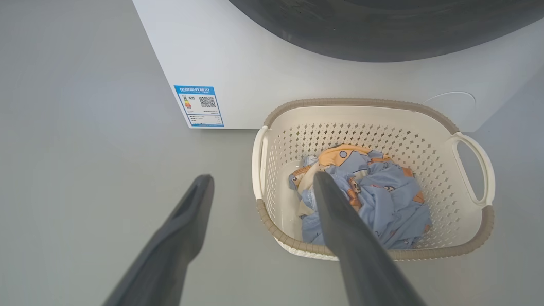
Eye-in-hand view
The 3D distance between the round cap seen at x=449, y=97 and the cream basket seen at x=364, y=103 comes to 6.0 inches.
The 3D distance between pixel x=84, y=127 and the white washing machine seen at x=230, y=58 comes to 14.8 inches.
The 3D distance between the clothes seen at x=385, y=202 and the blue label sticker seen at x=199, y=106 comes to 12.8 inches.
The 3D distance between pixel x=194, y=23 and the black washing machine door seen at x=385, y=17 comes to 8.7 inches.
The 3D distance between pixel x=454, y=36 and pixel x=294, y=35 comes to 6.9 inches.
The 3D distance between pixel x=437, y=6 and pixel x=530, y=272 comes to 16.6 inches.
